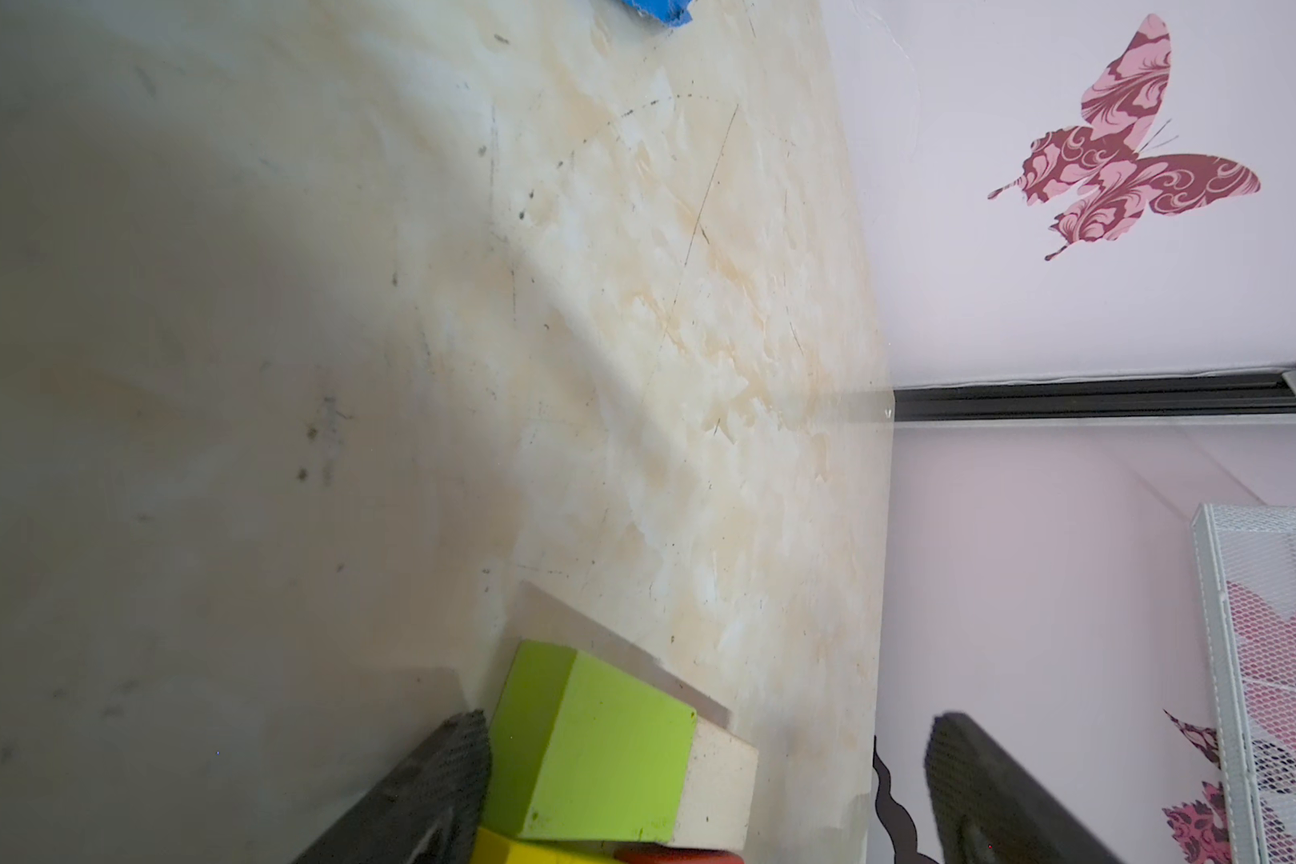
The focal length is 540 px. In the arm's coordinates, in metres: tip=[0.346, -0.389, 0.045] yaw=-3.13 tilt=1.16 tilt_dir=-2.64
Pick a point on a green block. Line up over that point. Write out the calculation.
Green block: at (589, 735)
Spot straight below the gripper: (596, 718)
Offset right in the image ≈ -0.002 m
Offset up in the image ≈ -0.002 m
Image right, in the arm's axes = (cos(yaw), sin(yaw)) = (cos(-3.13), sin(-3.13)) = (-1.000, -0.012)
Image up, in the arm's axes = (-sin(yaw), cos(yaw)) = (0.012, -1.000)
Move = offset right × image right + offset up × image up = -0.002 × (-1.000, -0.012) + (-0.002) × (0.012, -1.000) = (0.002, 0.002) m
New position = tip + move = (0.346, -0.389) + (0.002, 0.002) = (0.348, -0.387) m
Distance to move = √(0.002² + 0.002²) = 0.003 m
Lined up before moving (within 0.02 m)? 0.003 < 0.02, so yes
